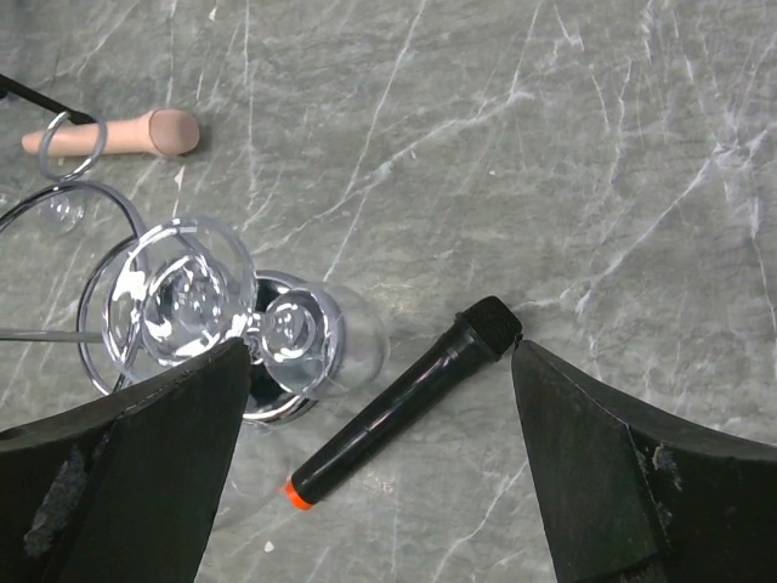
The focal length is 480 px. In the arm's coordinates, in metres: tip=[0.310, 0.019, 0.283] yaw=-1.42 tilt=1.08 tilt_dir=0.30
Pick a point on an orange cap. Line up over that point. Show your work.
Orange cap: pixel (293, 494)
Going straight down, the gripper lands at: (475, 366)
Gap right in the image ~ -0.155 m
Gap up in the image ~ -0.106 m
Image right, in the arm's axes = (cos(yaw), sin(yaw)) = (cos(-1.42), sin(-1.42)) = (0.150, -0.989)
Image up, in the arm's axes = (-sin(yaw), cos(yaw)) = (0.989, 0.150)
Move = gap right * image right + gap up * image up = -0.155 * (0.150, -0.989) + (-0.106) * (0.989, 0.150) = (-0.128, 0.137) m
Target = tip + move = (0.310, 0.019) + (-0.128, 0.137) = (0.182, 0.156) m
Distance to move = sqrt((-0.128)**2 + 0.137**2) = 0.187 m
Lined up already (within 0.02 m)? 0.187 >= 0.02, so no
